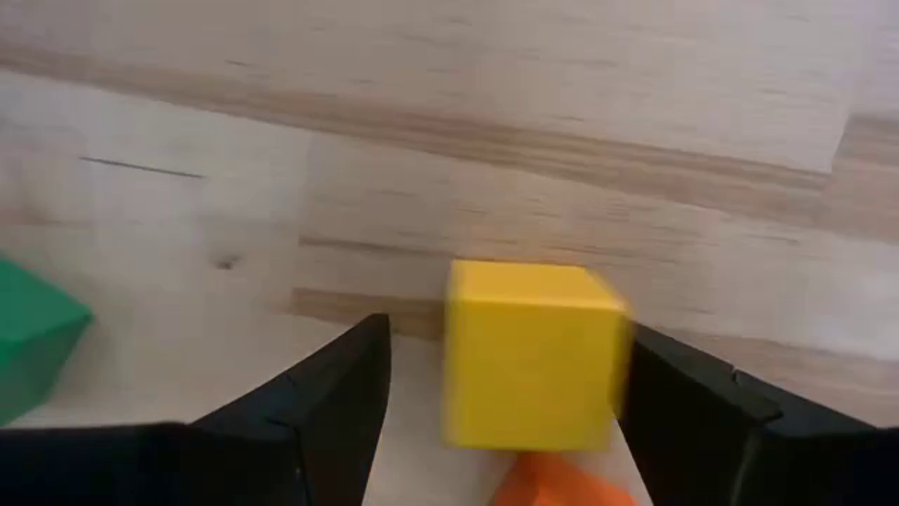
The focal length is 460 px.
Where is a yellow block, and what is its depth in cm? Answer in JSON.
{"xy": [538, 335], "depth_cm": 8.3}
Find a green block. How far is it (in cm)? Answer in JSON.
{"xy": [45, 318], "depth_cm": 10.4}
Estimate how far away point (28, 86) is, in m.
0.101
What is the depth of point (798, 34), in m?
0.097
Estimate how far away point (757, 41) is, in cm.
9.7
